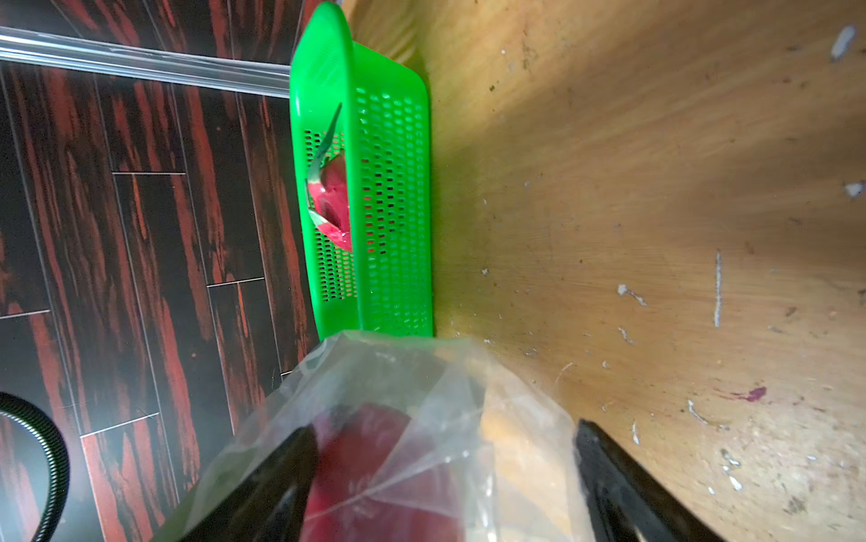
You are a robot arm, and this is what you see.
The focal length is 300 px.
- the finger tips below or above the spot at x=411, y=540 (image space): above
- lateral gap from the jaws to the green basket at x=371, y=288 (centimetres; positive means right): -6.4
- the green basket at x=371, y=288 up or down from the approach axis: down
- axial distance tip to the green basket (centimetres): 17.8
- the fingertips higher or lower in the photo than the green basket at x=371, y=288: lower
